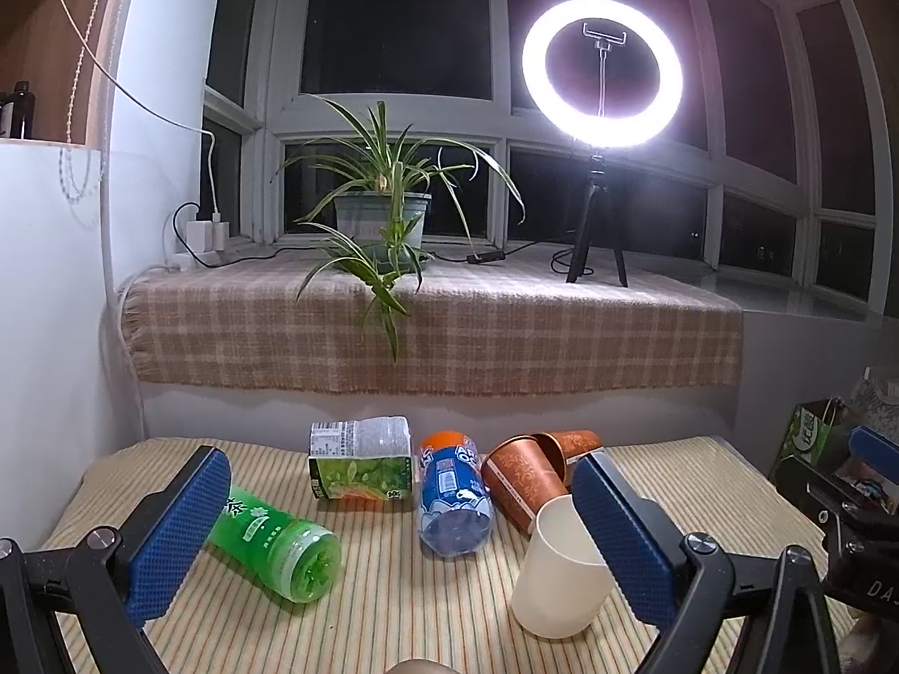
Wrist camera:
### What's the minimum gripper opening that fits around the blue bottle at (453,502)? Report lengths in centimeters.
5.9 cm

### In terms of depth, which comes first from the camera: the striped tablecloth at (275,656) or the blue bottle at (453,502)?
the striped tablecloth

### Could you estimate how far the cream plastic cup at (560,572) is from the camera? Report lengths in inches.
8.3 in

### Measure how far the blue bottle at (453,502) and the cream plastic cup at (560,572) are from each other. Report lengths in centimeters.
11.4 cm

